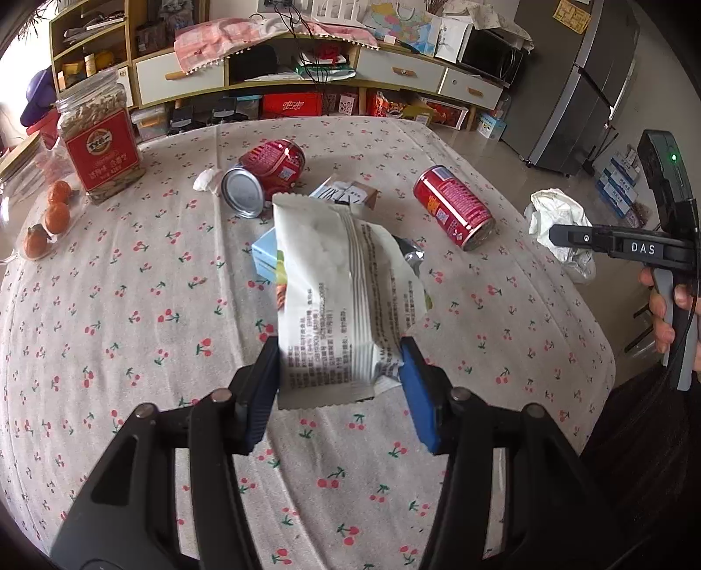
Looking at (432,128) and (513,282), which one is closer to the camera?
(513,282)

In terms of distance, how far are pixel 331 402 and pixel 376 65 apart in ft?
4.219

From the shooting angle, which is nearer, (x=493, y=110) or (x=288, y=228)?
(x=288, y=228)

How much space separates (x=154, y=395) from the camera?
5.38 inches

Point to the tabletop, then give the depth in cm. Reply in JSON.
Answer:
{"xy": [131, 307], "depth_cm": 16.8}

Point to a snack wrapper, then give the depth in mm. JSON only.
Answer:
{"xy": [346, 307], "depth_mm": 104}

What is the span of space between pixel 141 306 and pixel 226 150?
22.7cm

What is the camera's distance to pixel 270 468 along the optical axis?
127mm

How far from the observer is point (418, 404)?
80mm

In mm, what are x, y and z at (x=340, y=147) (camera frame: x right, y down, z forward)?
(1, -175, 339)

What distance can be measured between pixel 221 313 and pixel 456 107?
163.8cm

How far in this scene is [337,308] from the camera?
10.4 cm

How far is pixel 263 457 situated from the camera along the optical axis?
0.130 m

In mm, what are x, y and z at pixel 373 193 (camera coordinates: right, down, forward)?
(30, -74, 233)

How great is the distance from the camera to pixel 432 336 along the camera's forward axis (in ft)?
0.655

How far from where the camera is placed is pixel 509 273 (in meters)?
0.254

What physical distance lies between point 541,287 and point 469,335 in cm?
13.9

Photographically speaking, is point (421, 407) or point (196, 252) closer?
point (421, 407)

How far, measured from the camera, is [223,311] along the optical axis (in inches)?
7.12
